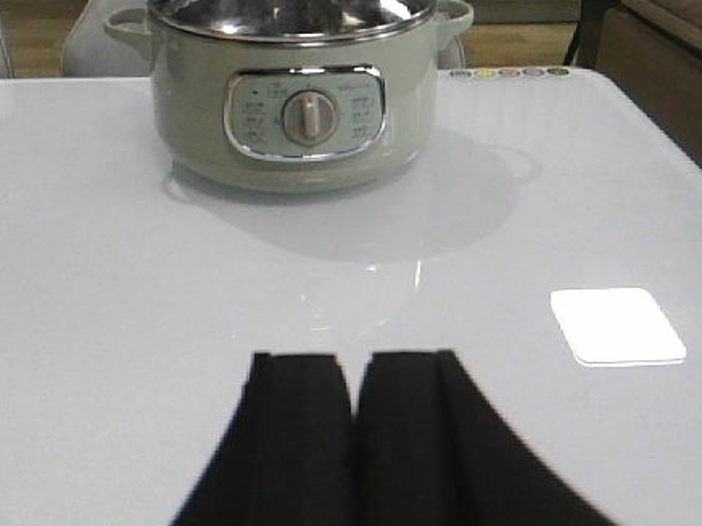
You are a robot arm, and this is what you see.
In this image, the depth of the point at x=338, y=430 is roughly 10.3 cm.
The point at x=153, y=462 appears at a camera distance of 42.1 cm.
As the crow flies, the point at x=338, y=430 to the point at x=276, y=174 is 51.1 cm.
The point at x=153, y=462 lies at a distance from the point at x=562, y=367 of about 24.0 cm.
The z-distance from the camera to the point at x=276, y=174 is 60.3 cm.
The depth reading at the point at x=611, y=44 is 169.4 cm.
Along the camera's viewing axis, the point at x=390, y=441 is 10.1 cm out.
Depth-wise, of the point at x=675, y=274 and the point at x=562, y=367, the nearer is the point at x=562, y=367.
